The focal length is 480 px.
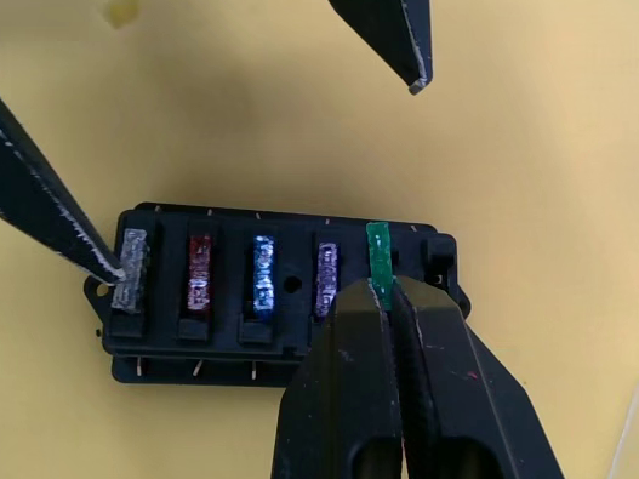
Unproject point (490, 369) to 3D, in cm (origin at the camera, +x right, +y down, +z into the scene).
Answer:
(2.5, 1.9, 6.7)

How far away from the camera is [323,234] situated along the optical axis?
0.426ft

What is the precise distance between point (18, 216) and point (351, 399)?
2.45 inches

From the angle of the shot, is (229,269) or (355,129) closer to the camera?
(229,269)

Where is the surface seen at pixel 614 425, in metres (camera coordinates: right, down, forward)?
(0.099, 0.062, 0.153)

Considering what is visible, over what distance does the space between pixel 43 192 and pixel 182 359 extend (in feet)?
0.189

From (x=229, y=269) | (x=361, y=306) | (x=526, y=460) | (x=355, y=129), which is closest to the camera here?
(x=526, y=460)

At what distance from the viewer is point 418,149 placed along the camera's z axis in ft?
0.544

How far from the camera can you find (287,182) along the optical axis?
157 millimetres

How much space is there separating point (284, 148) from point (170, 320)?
0.223ft

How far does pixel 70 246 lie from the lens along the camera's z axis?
8.5cm

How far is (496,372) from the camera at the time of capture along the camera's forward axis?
0.219 ft

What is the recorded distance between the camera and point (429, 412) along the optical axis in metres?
0.060

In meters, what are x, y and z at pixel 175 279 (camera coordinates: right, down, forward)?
(-0.037, 0.010, 0.123)

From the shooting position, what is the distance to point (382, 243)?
0.365 ft

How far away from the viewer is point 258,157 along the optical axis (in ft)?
0.515

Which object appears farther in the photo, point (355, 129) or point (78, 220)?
point (355, 129)

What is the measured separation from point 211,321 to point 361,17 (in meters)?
0.081

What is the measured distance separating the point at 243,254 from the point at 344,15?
0.063 m

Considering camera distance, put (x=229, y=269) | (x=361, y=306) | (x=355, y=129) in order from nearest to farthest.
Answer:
(x=361, y=306)
(x=229, y=269)
(x=355, y=129)

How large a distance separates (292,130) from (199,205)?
0.039 m

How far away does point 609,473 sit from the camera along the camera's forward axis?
5.81 inches
